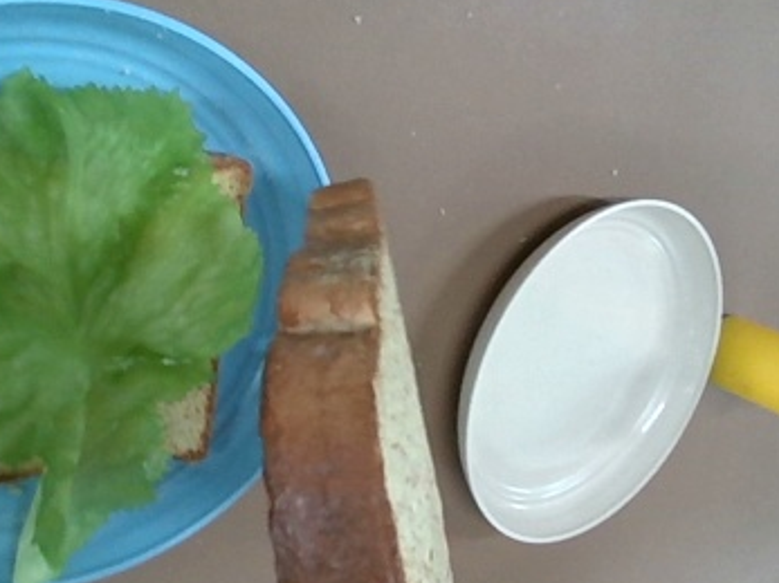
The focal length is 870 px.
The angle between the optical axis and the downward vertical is 41 degrees.
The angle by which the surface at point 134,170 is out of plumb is 83 degrees.
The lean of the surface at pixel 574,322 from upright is 89 degrees.
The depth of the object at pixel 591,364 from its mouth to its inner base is 0.8 inches.
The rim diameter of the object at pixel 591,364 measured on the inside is 7.5 inches.
